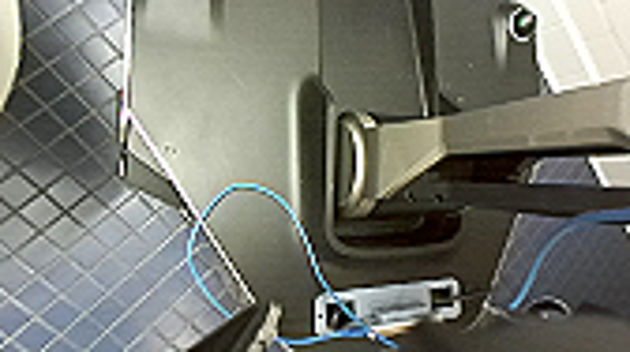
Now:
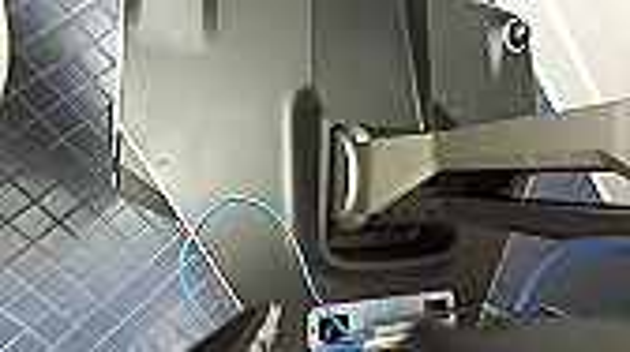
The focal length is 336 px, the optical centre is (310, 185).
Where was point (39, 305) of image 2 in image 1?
[47, 294]
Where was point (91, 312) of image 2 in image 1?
[99, 301]
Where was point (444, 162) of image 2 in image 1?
[451, 146]
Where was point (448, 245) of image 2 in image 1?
[452, 233]
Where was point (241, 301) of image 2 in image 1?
[249, 286]
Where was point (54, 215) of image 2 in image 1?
[61, 204]
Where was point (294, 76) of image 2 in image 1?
[301, 65]
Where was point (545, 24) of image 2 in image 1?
[549, 13]
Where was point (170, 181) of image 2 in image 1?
[178, 167]
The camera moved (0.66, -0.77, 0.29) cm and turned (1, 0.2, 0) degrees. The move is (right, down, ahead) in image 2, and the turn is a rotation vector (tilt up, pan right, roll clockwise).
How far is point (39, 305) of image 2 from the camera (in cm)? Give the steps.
Match in image 1: (47, 294)
Lens distortion: small
With the camera's turn undone = (47, 294) rotated by (-1, -0.2, 0) degrees = (44, 301)
Shift in x = 44 - 39 = 5 px, too small to triangulate
Estimated depth: about 57.9 cm
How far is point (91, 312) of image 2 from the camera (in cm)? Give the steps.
Match in image 1: (99, 301)
Lens distortion: small
With the camera's turn undone = (99, 301) rotated by (-1, -0.2, 0) degrees = (96, 308)
Shift in x = 96 - 91 = 5 px, too small to triangulate
Estimated depth: about 61.0 cm
